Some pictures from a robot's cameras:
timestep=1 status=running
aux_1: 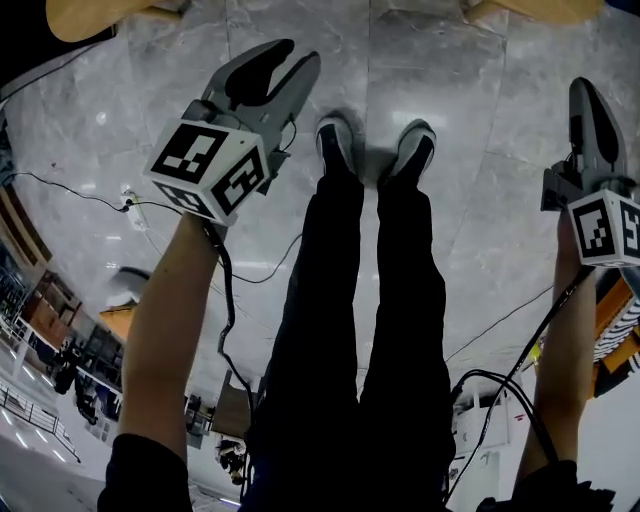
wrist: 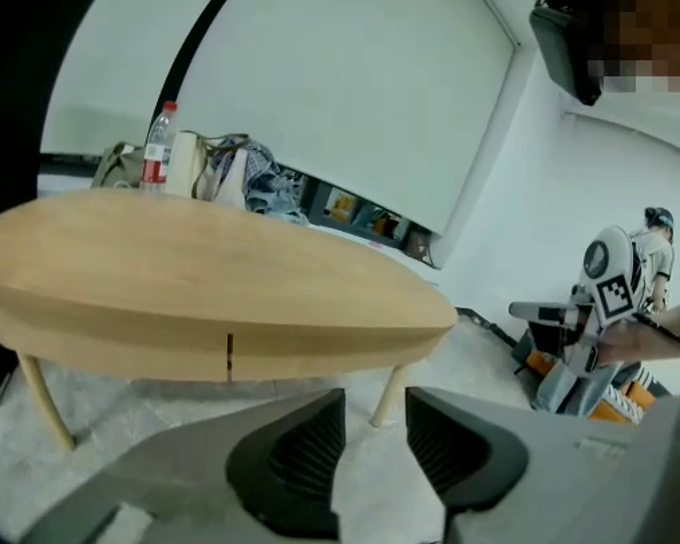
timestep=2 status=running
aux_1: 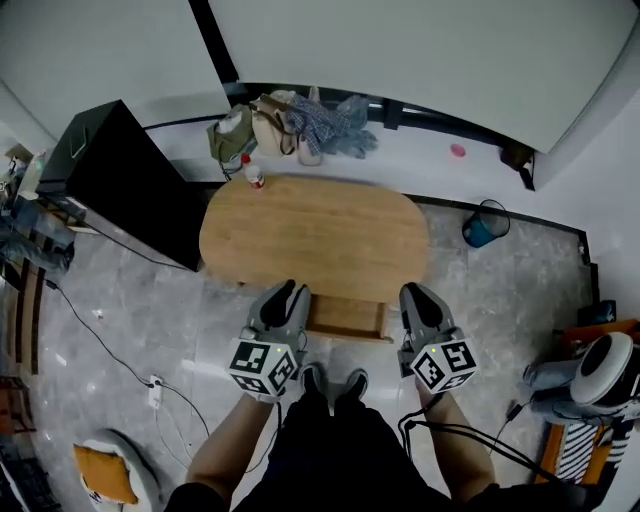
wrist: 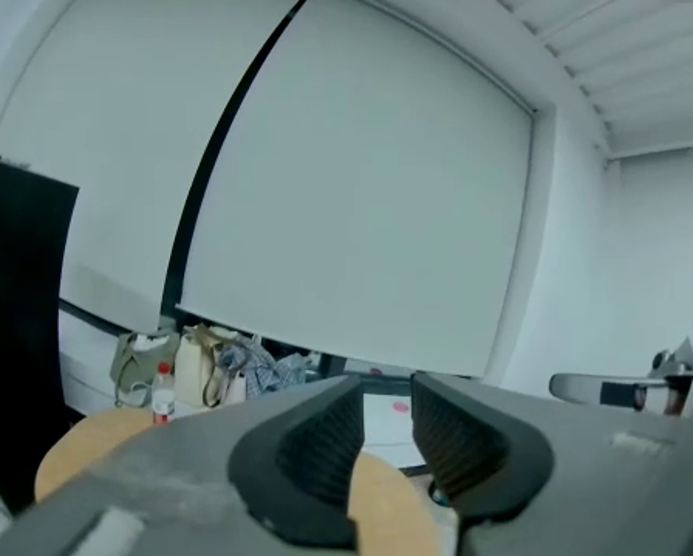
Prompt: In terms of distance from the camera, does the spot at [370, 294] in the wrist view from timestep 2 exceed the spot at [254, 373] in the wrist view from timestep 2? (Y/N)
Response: Y

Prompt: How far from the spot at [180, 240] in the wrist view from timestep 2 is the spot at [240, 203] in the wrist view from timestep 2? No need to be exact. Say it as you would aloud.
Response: three hundred twenty-three millimetres

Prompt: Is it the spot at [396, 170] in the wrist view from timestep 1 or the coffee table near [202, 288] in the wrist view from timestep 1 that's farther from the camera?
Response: the spot at [396, 170] in the wrist view from timestep 1

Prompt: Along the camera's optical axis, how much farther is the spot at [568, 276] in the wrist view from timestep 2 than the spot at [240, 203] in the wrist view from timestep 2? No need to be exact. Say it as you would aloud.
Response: two hundred twelve millimetres

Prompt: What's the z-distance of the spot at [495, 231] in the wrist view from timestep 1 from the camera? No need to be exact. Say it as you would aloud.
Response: one thousand three hundred seventy-three millimetres

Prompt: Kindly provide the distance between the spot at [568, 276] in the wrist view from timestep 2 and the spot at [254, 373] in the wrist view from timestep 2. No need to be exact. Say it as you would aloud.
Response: one thousand eight hundred fifty-four millimetres

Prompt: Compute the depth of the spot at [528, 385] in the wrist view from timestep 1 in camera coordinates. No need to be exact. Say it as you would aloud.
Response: nine hundred twenty-two millimetres

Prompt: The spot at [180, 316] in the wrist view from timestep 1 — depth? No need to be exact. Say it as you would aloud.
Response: one hundred fifty-seven millimetres

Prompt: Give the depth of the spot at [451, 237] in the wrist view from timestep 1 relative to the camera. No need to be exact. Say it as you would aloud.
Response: one thousand two hundred ninety-three millimetres

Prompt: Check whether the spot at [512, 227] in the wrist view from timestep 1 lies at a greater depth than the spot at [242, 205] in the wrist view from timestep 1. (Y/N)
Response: Y

